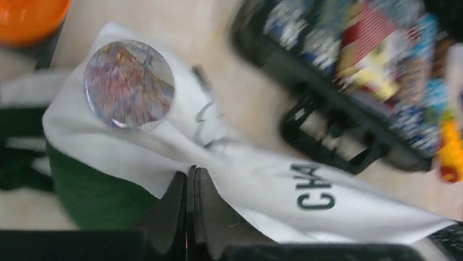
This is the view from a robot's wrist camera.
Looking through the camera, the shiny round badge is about 0.206 m away.
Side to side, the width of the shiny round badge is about 0.056 m.
